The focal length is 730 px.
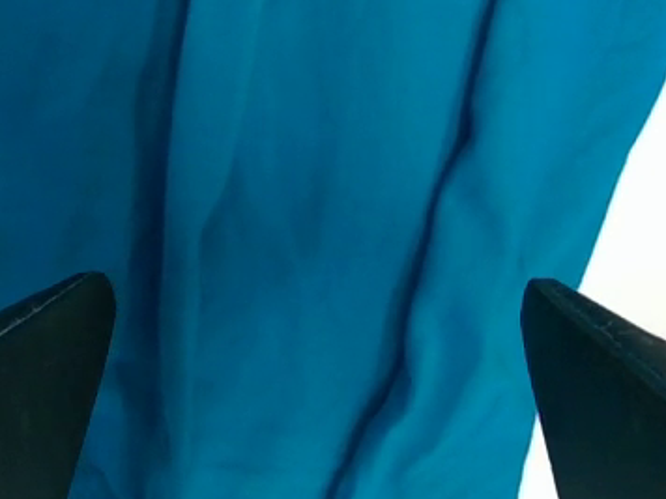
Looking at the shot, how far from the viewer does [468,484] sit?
243 mm

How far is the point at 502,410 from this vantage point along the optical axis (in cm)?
23.9

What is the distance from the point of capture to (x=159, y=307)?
6.86 inches

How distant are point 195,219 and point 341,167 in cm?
4.0

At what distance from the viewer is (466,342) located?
22.4 centimetres

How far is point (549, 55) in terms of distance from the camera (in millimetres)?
204

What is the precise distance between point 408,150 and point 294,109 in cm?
3.6

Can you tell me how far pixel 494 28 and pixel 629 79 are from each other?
0.181 feet

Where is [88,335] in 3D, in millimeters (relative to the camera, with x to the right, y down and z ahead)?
(-46, 16, 140)

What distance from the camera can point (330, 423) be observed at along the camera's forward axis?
0.693 feet

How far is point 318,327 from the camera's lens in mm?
199

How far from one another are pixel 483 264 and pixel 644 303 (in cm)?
9.0

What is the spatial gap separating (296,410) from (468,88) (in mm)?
100

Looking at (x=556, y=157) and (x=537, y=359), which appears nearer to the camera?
(x=537, y=359)

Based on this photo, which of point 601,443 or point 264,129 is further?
point 264,129

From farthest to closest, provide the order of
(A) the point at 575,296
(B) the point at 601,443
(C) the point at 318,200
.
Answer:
(C) the point at 318,200 > (A) the point at 575,296 > (B) the point at 601,443

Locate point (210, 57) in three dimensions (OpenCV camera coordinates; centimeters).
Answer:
(-2.7, -4.2, 15.8)

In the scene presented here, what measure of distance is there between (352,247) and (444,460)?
8.2cm

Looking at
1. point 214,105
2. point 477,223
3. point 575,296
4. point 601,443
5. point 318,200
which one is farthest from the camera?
point 477,223

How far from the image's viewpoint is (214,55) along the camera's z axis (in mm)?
158

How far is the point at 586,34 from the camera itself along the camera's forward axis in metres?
0.208

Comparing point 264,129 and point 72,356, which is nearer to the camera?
point 72,356

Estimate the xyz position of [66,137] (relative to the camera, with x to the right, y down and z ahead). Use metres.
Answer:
(-0.055, -0.023, 0.152)
